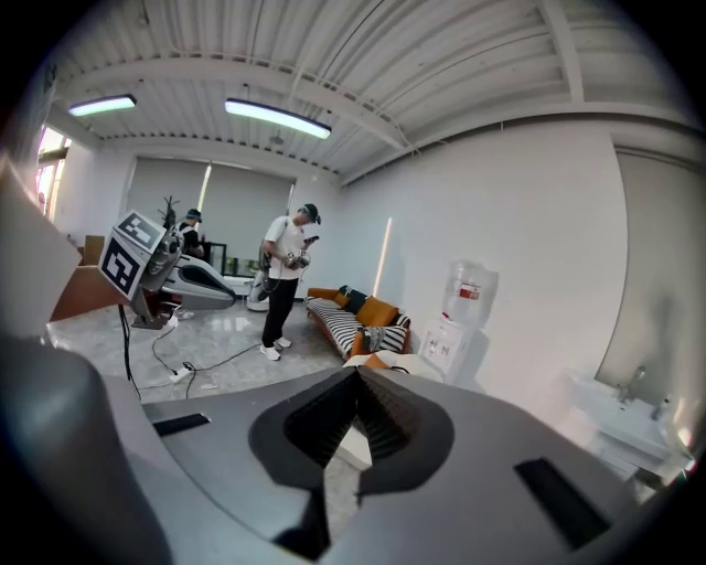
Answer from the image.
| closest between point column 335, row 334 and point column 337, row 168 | Point column 335, row 334 |
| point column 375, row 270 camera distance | 234 centimeters |
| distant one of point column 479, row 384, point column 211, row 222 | Point column 211, row 222 |
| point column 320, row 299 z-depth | 274 centimeters |
